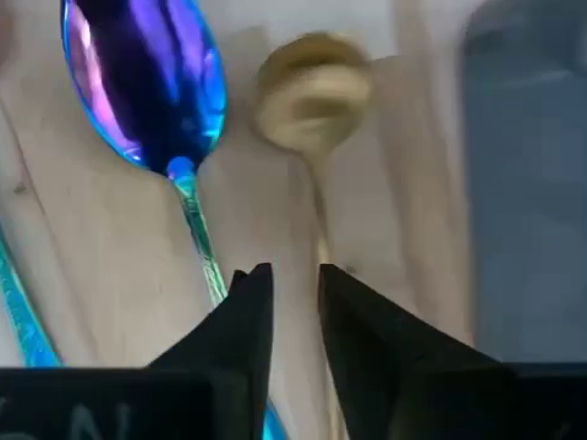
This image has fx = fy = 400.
Operator: left or right of the jaws: the thin teal handle @ (36, 344)
Robot: Left.
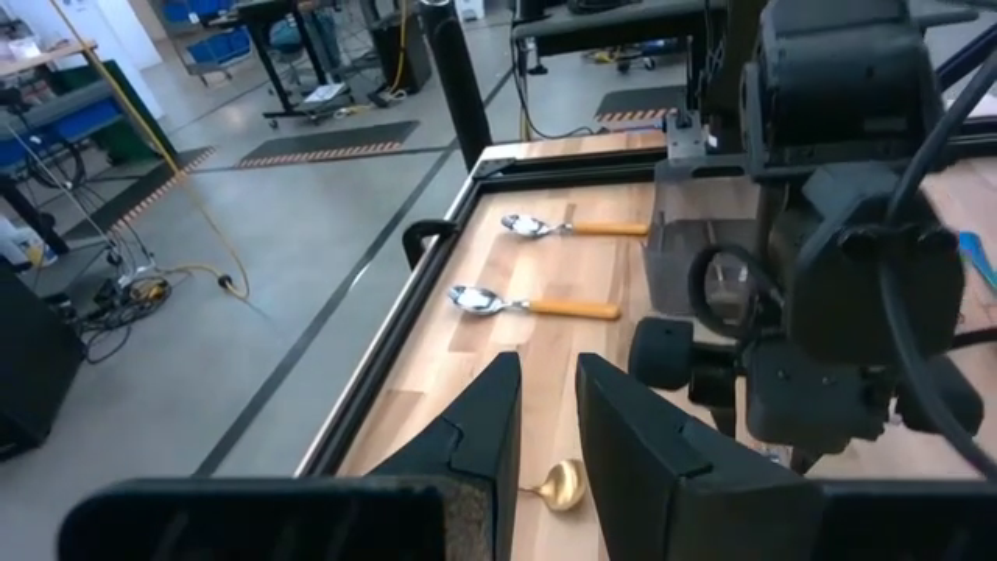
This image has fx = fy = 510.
Operator: left or right of the jaws: the gold spoon @ (563, 488)
Robot: Right.
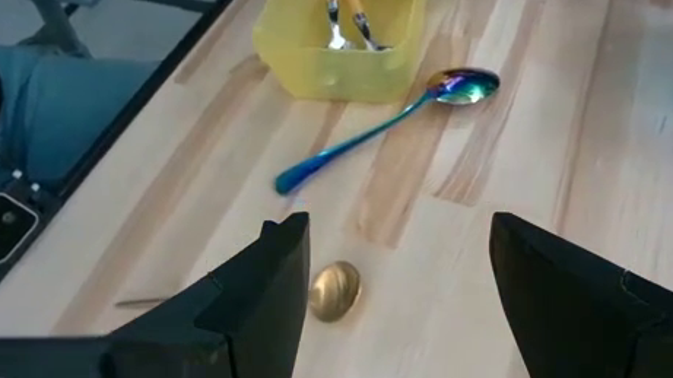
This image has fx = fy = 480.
Operator: left or right of the jaws: the yellow tray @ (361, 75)
Robot: Left.
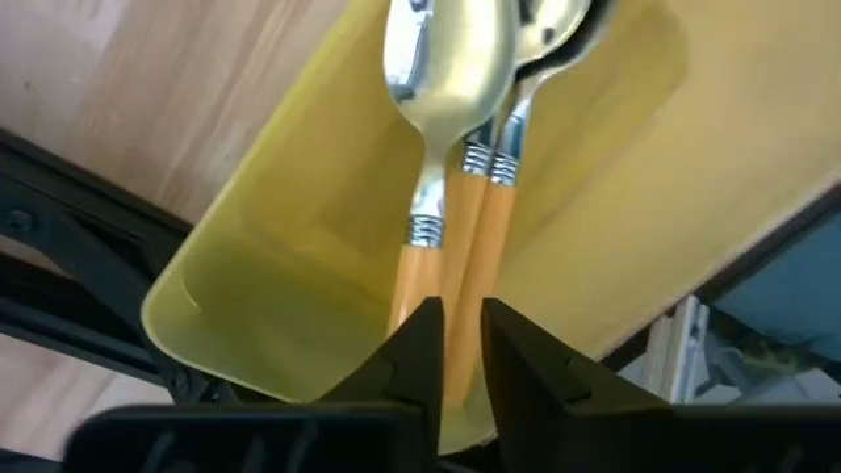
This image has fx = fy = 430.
Operator: left or right of the jaws: the orange handle @ (418, 267)
Robot: Left.
